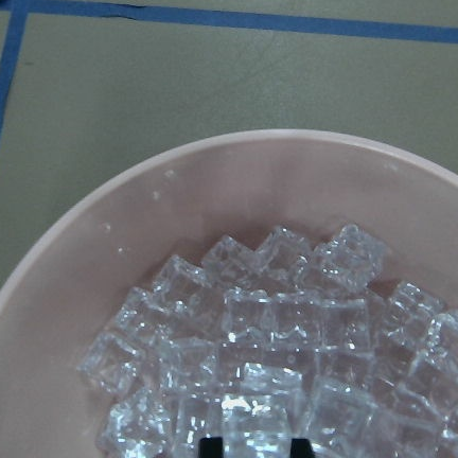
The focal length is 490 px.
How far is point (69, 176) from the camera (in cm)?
26.2
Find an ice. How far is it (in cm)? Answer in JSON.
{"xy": [111, 363], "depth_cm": 20.5}
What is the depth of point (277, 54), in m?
0.28
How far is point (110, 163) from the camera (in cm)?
26.4
